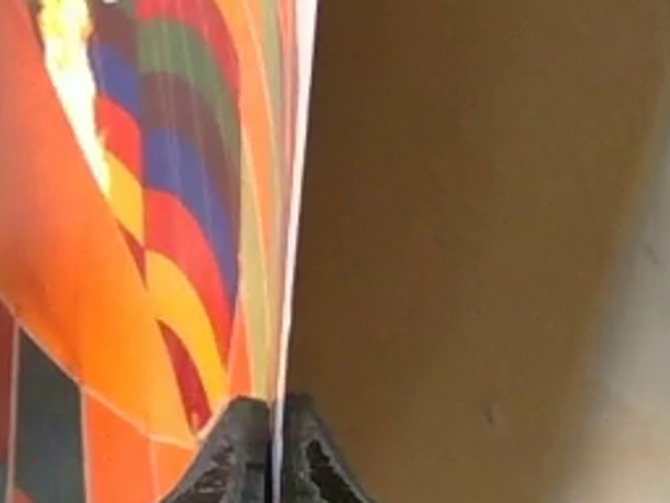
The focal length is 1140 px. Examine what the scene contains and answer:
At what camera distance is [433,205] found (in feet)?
0.618

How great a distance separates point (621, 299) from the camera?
0.167 metres

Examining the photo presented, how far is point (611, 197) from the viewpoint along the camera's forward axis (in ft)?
0.536

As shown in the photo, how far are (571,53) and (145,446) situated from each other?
0.484 feet

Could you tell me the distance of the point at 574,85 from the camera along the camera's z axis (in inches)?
6.43

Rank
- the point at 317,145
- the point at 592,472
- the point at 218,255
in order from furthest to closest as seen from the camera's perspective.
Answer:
1. the point at 218,255
2. the point at 317,145
3. the point at 592,472

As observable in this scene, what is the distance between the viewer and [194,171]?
231 millimetres

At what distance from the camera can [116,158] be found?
25.2 centimetres

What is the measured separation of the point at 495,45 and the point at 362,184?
0.038 metres

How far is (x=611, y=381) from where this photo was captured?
0.563 feet

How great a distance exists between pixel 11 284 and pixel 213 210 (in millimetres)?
92

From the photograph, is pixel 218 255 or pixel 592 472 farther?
pixel 218 255

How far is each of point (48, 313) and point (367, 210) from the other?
119 millimetres

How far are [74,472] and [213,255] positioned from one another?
0.091m

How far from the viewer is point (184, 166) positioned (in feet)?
0.765

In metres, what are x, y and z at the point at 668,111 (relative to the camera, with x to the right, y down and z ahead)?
(0.045, -0.019, 0.155)

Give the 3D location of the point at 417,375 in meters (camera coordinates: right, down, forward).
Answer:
(0.014, 0.022, 0.199)

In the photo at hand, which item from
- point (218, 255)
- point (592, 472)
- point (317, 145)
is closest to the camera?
point (592, 472)

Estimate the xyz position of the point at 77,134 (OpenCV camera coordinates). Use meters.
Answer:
(-0.060, -0.027, 0.262)

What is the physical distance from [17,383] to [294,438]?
0.631 ft

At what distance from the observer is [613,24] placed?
0.157 meters
